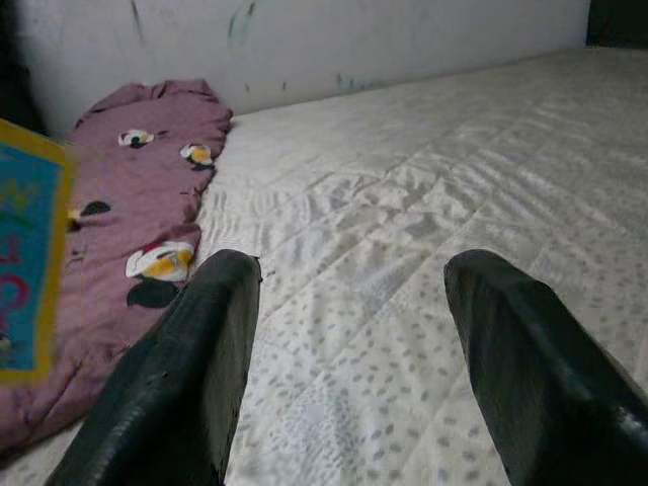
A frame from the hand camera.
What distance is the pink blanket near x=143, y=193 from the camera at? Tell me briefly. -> 76.5cm or so.
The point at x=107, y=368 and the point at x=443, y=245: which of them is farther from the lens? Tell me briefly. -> The point at x=443, y=245, it's more distant.
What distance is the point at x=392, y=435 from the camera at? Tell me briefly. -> Roughly 28.3cm from the viewpoint.
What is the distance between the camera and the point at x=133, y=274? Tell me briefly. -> I'd say 49.2cm.
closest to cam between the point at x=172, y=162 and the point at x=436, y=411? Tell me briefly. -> The point at x=436, y=411 sits closer.
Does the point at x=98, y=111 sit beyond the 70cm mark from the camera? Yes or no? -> yes
